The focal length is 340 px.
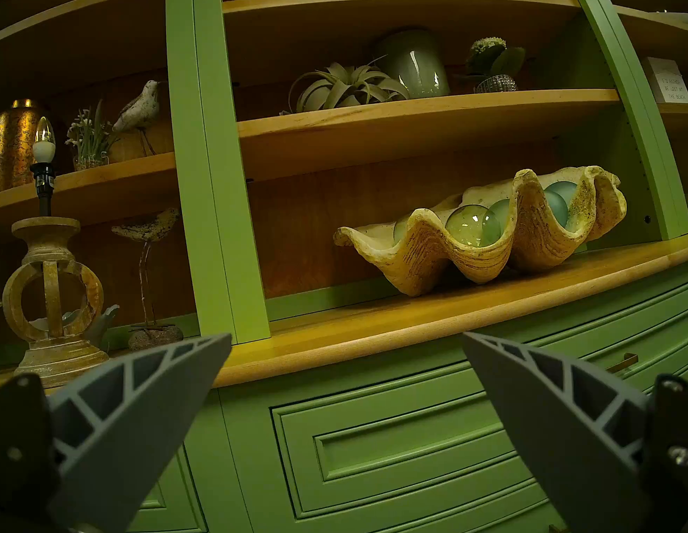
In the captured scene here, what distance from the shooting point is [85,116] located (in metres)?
0.630

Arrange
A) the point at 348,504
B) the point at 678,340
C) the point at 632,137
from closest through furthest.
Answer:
the point at 348,504
the point at 678,340
the point at 632,137

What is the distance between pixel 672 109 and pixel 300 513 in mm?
1191

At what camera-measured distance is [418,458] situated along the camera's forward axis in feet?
1.265

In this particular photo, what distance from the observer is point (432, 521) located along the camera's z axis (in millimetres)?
385

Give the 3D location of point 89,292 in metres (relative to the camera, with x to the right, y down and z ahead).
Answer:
(-0.357, 0.039, 0.443)

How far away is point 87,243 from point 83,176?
0.310 metres

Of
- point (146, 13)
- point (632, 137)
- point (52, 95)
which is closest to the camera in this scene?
point (146, 13)

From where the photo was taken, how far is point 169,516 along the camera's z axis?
35.0 centimetres

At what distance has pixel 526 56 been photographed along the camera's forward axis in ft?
2.832

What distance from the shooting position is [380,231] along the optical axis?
0.692 m

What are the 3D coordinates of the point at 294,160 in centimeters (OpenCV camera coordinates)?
(-10.4, -22.1, 69.8)

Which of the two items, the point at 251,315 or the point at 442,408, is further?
the point at 251,315

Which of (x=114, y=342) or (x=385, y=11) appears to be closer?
(x=385, y=11)

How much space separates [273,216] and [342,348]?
502 millimetres

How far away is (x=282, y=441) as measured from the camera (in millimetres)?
370

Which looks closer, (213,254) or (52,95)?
(213,254)

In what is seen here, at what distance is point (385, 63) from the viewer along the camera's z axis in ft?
2.235

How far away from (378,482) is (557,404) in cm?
37.9

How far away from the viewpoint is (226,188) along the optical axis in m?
0.512

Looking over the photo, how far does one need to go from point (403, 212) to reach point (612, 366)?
539mm

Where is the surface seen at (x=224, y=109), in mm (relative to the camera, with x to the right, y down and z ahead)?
(-194, -252, 519)

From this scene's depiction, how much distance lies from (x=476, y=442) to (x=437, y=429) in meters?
0.054
